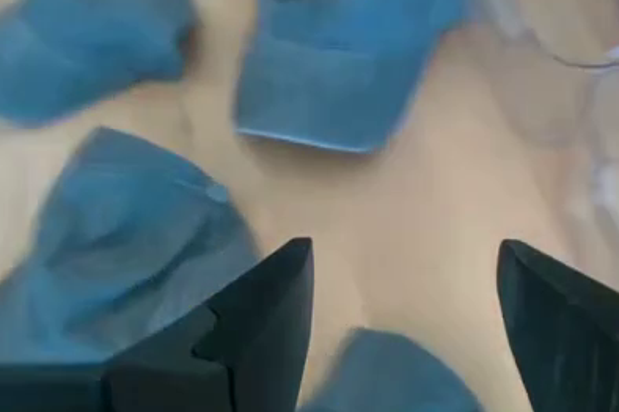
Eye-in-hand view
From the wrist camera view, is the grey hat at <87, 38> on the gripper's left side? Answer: Yes.
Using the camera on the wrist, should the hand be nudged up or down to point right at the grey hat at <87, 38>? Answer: Up.
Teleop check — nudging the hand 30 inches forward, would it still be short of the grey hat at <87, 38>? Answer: No.
